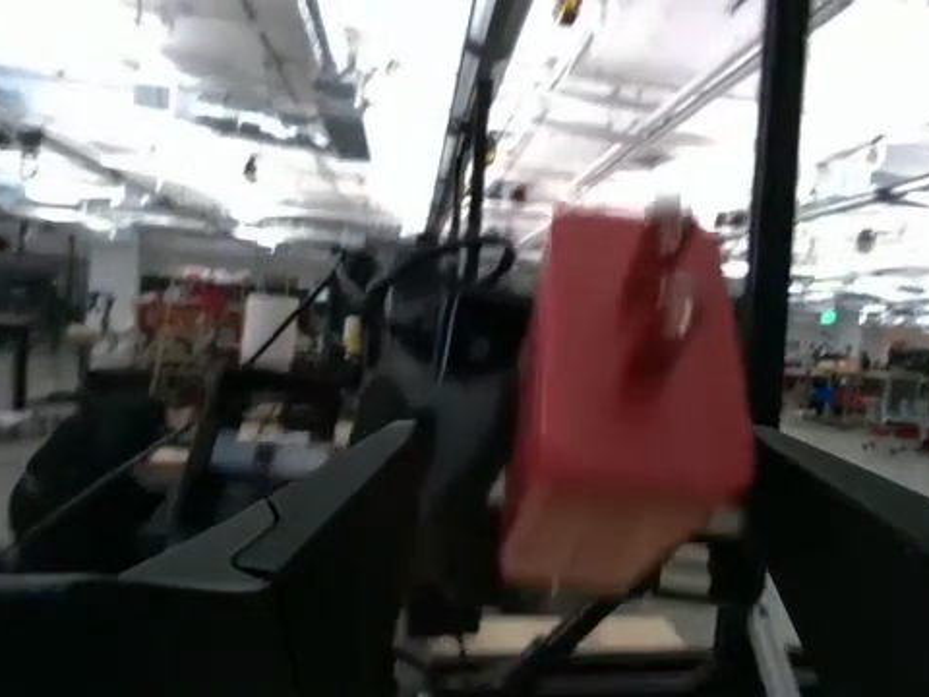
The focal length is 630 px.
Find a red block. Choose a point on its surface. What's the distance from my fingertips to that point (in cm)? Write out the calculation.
Where the fingertips would meet: pixel (582, 463), depth ≈ 11.0 cm
Red block: pixel (633, 428), depth ≈ 8.3 cm
Ahead = object depth − fingertip depth = 8.3 − 11.0 = -2.7 cm
Right of the fingertips ≈ 0.4 cm
Down from the fingertips ≈ -0.9 cm
Straight-line distance = √(ahead² + right² + down²) = √((-2.7)² + 0.4² + (-0.9)²) = 2.9 cm
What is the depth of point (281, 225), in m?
4.815
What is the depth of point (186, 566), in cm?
6.2
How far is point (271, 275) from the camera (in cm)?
483.0
